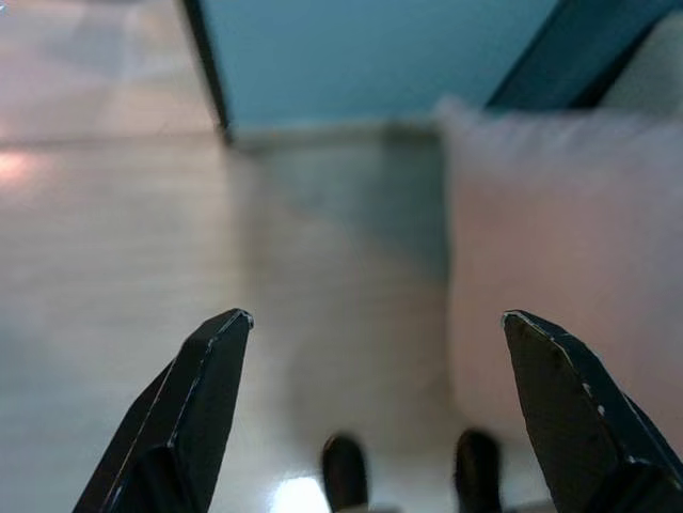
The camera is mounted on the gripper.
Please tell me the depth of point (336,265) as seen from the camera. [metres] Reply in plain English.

Point (336,265) sits 0.80 m from the camera.

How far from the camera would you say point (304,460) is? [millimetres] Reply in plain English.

Point (304,460) has a depth from the camera of 645 mm.

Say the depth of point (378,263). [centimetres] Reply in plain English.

Point (378,263) is at a depth of 81 cm.

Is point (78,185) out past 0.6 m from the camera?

yes

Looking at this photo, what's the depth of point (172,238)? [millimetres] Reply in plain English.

The range from the camera to point (172,238) is 803 mm.

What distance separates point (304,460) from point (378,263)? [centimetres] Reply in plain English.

A straight line from point (304,460) to point (378,263) would be 35 cm long.

